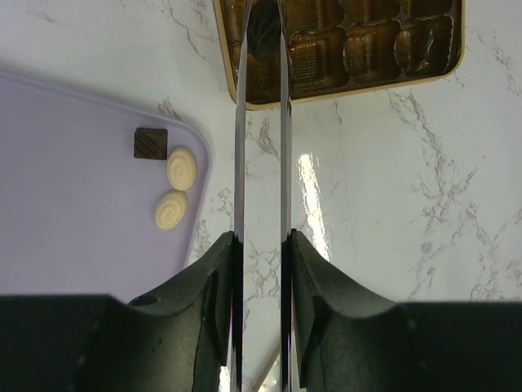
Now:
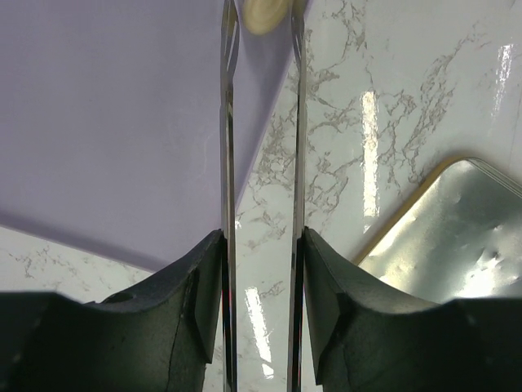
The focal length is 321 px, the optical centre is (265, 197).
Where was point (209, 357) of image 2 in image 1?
on the gripper
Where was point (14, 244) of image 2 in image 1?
out of view
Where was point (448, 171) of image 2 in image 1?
hidden
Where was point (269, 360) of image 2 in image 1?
out of view
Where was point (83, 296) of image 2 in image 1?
out of view
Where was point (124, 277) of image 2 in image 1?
out of view
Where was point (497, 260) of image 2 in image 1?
hidden
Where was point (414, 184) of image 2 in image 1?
hidden
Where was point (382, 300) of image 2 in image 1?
on the gripper
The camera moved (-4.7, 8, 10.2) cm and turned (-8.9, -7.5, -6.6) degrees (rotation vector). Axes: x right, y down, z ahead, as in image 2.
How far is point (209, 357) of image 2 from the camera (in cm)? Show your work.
Match in image 1: it moves with the camera, so can't triangulate
Depth by eye ≈ 10.6 cm
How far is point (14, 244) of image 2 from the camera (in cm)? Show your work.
Match in image 1: out of view, so can't triangulate
Depth by eye ≈ 28.8 cm
